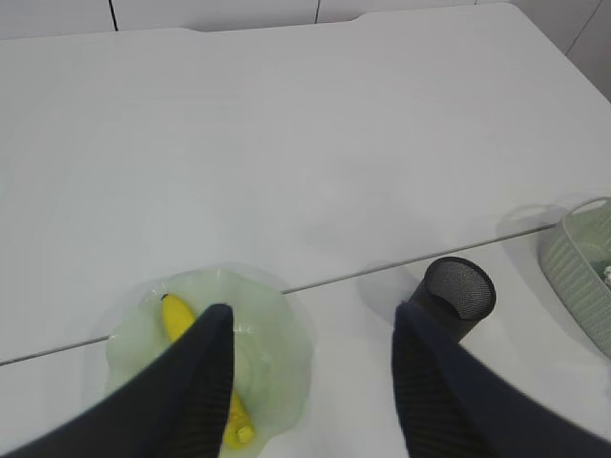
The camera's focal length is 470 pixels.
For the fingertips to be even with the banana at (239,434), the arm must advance 25.4 centimetres.
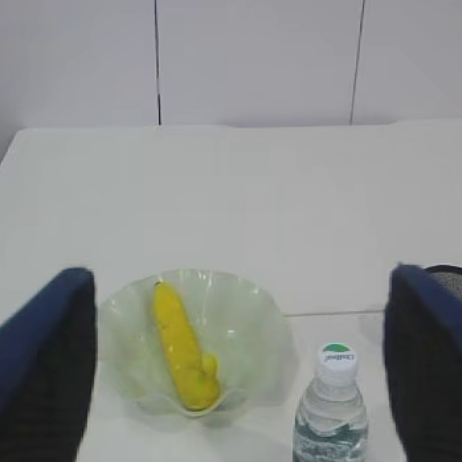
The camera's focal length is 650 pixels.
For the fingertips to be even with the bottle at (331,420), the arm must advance 29.9 centimetres.
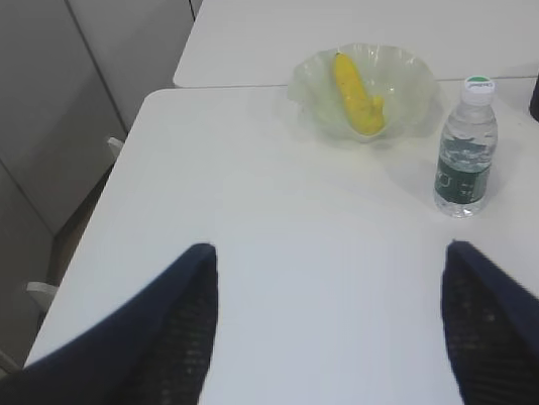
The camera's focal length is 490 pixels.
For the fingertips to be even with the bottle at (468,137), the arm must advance 39.6 centimetres.
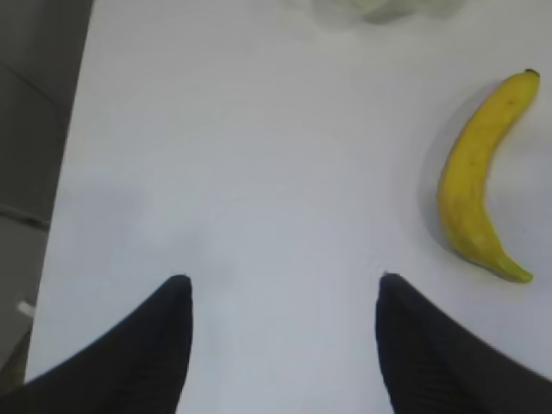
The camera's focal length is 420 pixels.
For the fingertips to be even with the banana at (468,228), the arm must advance 21.1 centimetres.
